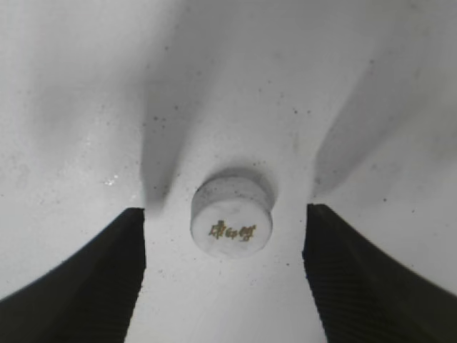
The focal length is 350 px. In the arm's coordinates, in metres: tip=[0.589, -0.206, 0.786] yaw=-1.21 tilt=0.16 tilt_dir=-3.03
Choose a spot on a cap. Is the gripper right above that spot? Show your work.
Cap: at (231, 218)
Where the gripper would land: (226, 232)
Offset right in the picture ≈ 0.001 m
Offset up in the picture ≈ 0.008 m
Picture right, in the arm's axes = (cos(yaw), sin(yaw)) = (cos(-1.21), sin(-1.21)) = (0.353, -0.936)
Picture up, in the arm's axes = (-sin(yaw), cos(yaw)) = (0.936, 0.353)
Move = offset right × picture right + offset up × picture up = 0.001 × (0.353, -0.936) + 0.008 × (0.936, 0.353) = (0.008, 0.002) m
Target = tip + move = (0.589, -0.206) + (0.008, 0.002) = (0.597, -0.204) m
Distance to move = √(0.008² + 0.002²) = 0.008 m
Lined up (within 0.02 m)? 0.008 < 0.02, so yes
